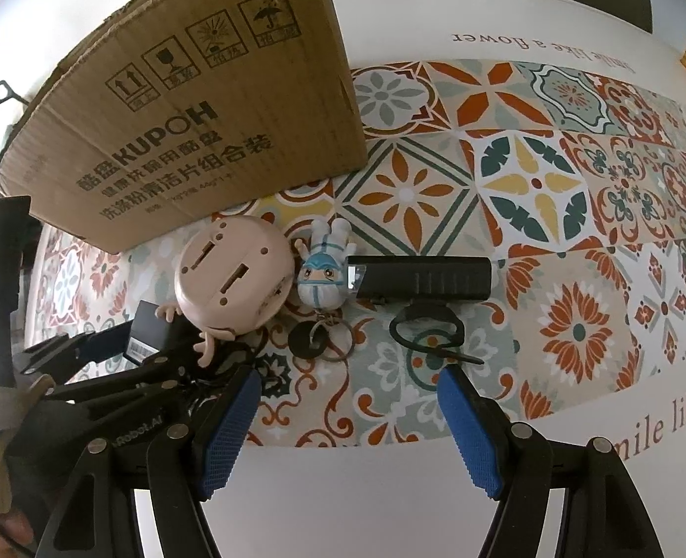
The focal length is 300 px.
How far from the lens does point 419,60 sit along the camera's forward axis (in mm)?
219

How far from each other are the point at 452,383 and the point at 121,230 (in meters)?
0.238

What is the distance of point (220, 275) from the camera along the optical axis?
0.148m

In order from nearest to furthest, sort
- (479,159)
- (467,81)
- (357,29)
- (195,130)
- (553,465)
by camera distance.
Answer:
1. (553,465)
2. (195,130)
3. (479,159)
4. (467,81)
5. (357,29)

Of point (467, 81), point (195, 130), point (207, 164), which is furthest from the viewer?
point (467, 81)

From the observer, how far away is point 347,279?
145 mm

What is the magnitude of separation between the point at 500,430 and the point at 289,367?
0.399ft

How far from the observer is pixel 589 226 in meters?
0.150

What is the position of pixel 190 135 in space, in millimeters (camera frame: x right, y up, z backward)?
(-76, 73, -127)

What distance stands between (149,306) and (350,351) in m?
0.128

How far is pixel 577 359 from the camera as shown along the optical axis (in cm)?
13.2

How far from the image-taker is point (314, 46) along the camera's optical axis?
3.77 inches

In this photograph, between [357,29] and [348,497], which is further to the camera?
[357,29]

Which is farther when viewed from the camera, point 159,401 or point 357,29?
point 357,29

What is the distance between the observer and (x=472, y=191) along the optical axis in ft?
0.568

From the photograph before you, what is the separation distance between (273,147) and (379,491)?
0.196 m

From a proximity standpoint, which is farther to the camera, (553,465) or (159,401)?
(159,401)

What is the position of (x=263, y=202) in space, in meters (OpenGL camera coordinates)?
(-0.055, 0.053, -0.201)

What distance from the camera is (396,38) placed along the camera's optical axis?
0.778 feet

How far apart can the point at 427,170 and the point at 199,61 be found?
5.80 inches

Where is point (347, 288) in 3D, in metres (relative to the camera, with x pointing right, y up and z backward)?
(0.002, -0.004, -0.147)

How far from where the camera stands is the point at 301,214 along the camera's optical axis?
0.628 feet

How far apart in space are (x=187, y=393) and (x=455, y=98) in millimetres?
271
